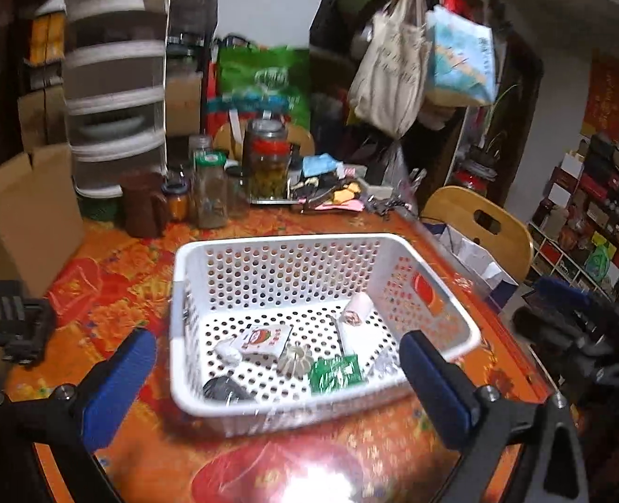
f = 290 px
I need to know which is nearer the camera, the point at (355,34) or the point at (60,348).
The point at (60,348)

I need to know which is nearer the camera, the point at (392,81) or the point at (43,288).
The point at (43,288)

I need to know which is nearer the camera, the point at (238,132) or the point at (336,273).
The point at (336,273)

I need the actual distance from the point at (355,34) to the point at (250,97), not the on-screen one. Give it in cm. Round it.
54 centimetres

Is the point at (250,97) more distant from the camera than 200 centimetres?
No

